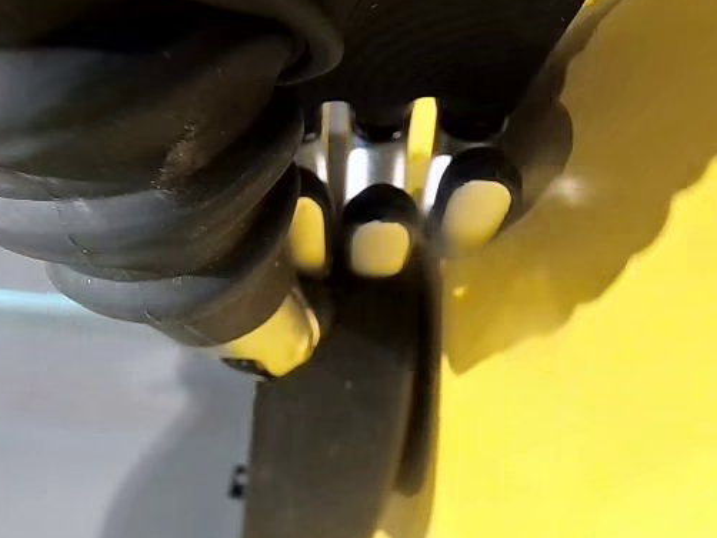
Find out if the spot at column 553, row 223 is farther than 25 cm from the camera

no

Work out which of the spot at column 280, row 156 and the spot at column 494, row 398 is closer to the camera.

the spot at column 280, row 156

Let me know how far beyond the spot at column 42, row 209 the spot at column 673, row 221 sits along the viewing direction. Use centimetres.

5.8 cm

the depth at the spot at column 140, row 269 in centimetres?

6.0 cm

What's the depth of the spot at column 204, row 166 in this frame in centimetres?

5.8 cm

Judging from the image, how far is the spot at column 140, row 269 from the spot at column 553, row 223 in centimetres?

11.8 cm

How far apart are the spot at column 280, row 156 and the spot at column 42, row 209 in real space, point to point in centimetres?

3.4 cm

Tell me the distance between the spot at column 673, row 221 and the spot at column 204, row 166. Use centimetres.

10.9 cm

